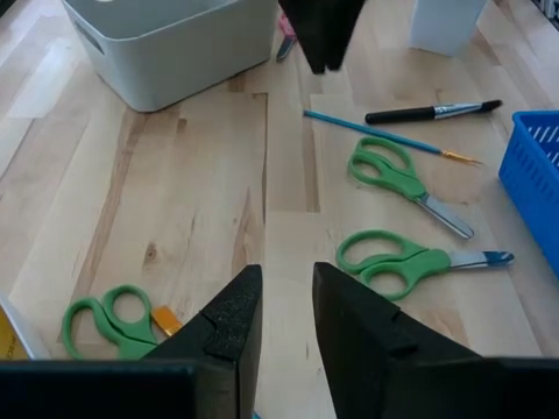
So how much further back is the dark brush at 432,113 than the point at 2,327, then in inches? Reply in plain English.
Just about 7.3 in.
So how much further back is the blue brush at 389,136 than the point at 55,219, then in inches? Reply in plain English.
Just about 2.9 in.
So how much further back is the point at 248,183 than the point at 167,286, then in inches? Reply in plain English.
Just about 2.4 in.
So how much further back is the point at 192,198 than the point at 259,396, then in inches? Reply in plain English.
Just about 3.4 in.
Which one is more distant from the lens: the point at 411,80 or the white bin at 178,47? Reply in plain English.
It's the point at 411,80.
